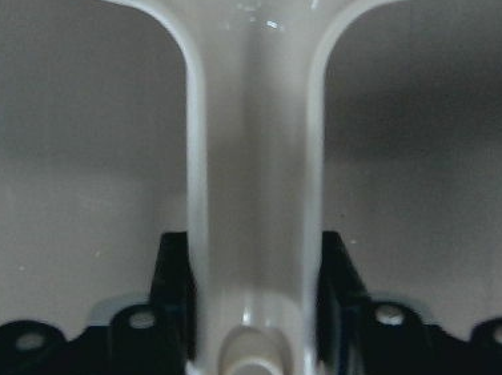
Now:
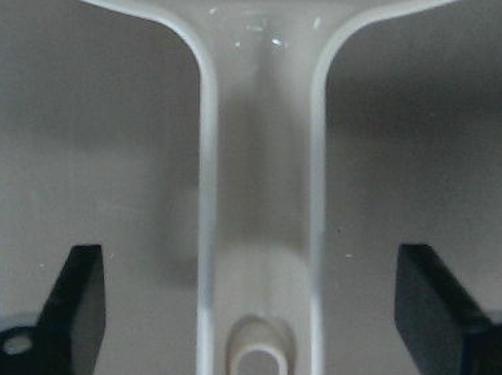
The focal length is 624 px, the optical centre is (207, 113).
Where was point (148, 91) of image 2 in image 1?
[130, 79]
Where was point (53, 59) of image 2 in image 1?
[24, 46]
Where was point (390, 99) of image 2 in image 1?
[396, 81]
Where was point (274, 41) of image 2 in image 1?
[269, 24]
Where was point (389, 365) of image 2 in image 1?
hidden
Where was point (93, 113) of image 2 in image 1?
[71, 105]
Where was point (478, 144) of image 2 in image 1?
[492, 128]
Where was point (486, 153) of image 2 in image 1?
[501, 137]
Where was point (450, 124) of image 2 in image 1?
[462, 107]
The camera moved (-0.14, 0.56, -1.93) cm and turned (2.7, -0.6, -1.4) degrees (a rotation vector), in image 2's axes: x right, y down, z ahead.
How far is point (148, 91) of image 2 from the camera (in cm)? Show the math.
Match in image 1: (130, 79)
Lens distortion: small
Without the rotation = (130, 79) rotated by (-2.7, 0.6, 1.4) degrees = (137, 107)
Parallax in y = 107 − 91 = 16 px
Pixels from centre = 107 − 113 = -6 px
Depth = (focal length × move down − pixels from centre × move ahead) ÷ parallax = (624 × 0.56 − (-6) × (-1.93)) ÷ 16 = (349.44 − 11.58) ÷ 16 = 337.86 ÷ 16 = 21.1 cm
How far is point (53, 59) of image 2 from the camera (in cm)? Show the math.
Match in image 1: (24, 46)
Lens distortion: small
Without the rotation = (24, 46) rotated by (-2.7, 0.6, 1.4) degrees = (33, 71)
Parallax in x = 33 − 53 = -20 px
Pixels from centre = 33 − 207 = -174 px
Depth = (focal length × move right − pixels from centre × move ahead) ÷ parallax = (624 × (-0.14) − (-174) × (-1.93)) ÷ (-20) = (-87.36 − 335.82) ÷ (-20) = -423.18 ÷ (-20) = 21.2 cm
